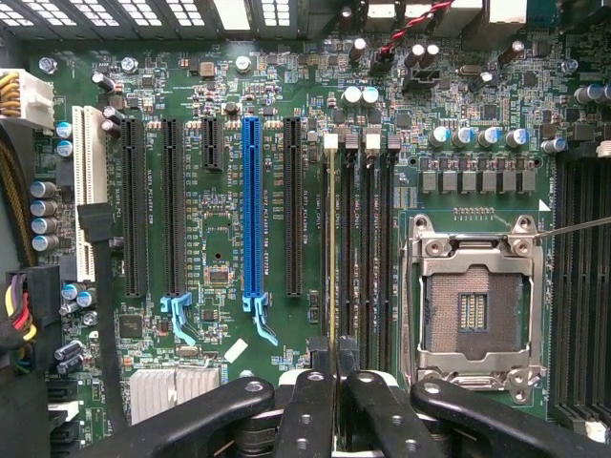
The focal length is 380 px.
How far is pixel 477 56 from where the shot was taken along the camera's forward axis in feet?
0.641

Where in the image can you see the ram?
(331, 247)

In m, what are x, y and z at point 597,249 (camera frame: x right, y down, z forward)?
(0.157, 0.008, 0.200)

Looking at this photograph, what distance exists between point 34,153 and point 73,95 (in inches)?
1.42

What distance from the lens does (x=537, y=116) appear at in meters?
0.197

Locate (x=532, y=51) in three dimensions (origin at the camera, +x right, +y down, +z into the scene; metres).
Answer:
(0.120, -0.096, 0.195)

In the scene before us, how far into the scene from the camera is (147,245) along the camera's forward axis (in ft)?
0.648

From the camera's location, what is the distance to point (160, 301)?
0.187 m

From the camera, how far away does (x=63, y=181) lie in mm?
192

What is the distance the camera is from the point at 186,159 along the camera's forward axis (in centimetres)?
19.6

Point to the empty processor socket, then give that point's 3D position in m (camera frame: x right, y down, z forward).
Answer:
(474, 309), at (0.091, 0.041, 0.200)

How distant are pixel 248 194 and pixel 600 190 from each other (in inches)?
7.28

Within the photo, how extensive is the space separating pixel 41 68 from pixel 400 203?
198mm

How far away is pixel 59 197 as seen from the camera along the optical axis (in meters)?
0.195

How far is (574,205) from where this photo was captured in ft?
0.655

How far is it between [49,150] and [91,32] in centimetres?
6.3
